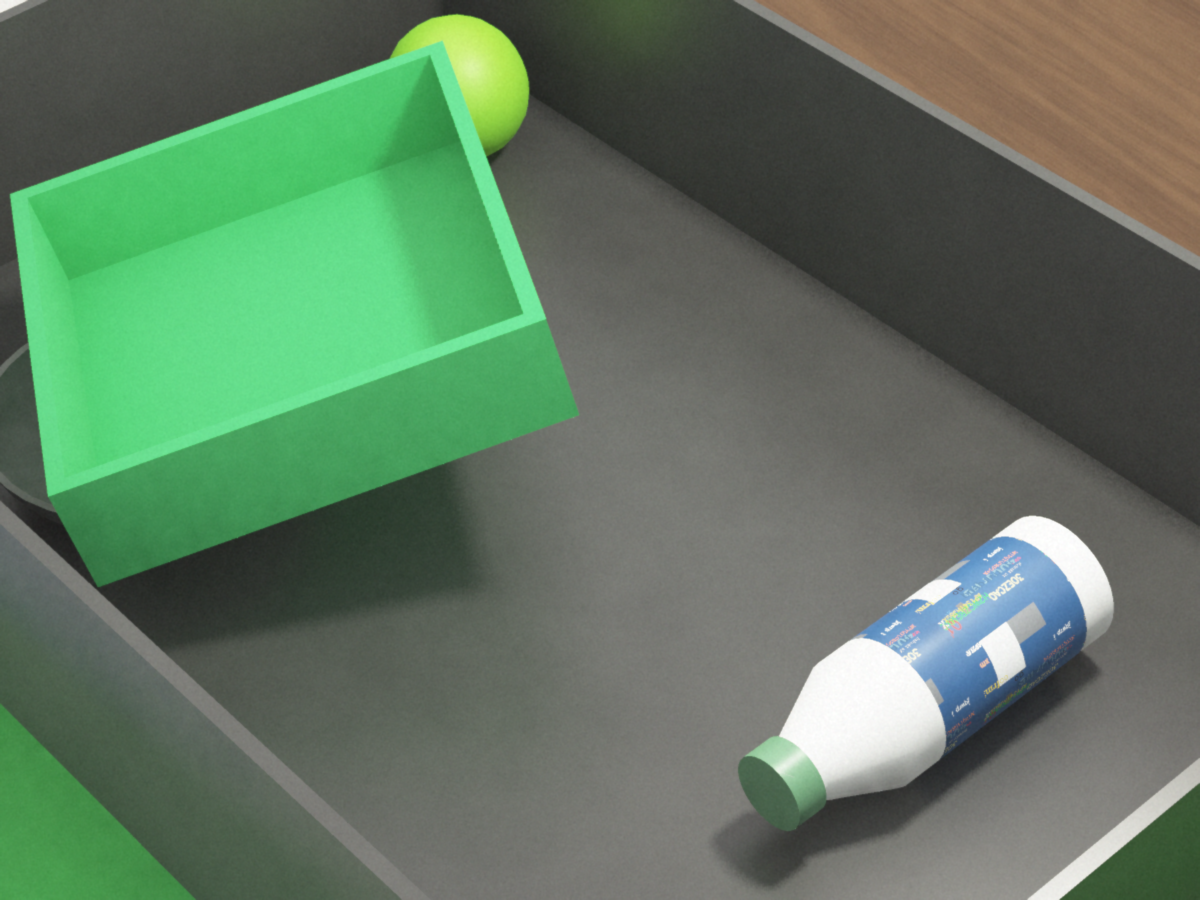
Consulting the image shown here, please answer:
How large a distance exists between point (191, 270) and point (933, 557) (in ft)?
1.059

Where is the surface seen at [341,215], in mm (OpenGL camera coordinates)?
(-106, 96, -1095)

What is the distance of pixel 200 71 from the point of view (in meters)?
1.200

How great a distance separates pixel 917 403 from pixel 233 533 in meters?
0.297

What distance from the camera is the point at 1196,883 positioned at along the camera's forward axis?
845mm

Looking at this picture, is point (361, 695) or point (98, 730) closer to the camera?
point (98, 730)

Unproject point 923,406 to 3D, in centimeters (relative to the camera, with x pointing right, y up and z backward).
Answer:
(13.3, 1.8, -109.9)

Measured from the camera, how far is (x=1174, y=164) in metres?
2.265

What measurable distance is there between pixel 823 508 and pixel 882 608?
0.058m

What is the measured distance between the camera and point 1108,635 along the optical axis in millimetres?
1004

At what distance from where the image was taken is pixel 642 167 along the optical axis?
1.222m

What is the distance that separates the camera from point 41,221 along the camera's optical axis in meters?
1.089

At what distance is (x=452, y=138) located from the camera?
3.643 feet

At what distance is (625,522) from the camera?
105.3cm

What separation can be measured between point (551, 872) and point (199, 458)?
191mm

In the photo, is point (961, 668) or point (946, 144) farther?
point (946, 144)

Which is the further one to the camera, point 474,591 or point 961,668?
point 474,591
